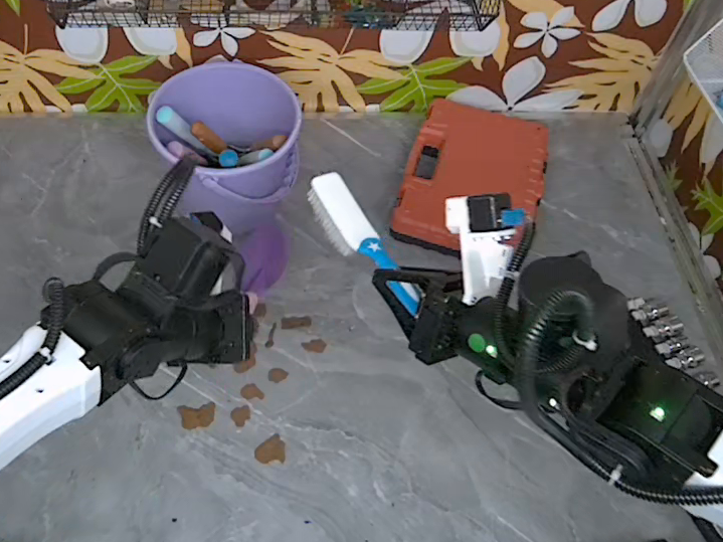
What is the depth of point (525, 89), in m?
1.231
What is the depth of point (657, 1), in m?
1.085
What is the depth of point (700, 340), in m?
0.980
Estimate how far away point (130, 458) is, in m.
0.883
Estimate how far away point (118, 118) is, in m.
1.245
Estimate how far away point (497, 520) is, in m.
0.836
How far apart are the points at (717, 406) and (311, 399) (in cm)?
50.0
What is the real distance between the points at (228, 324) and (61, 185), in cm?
53.9
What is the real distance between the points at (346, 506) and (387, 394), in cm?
14.5
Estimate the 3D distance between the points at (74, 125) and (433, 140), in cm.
58.2
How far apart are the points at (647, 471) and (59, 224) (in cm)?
81.8
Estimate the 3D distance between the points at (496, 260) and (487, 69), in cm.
65.6
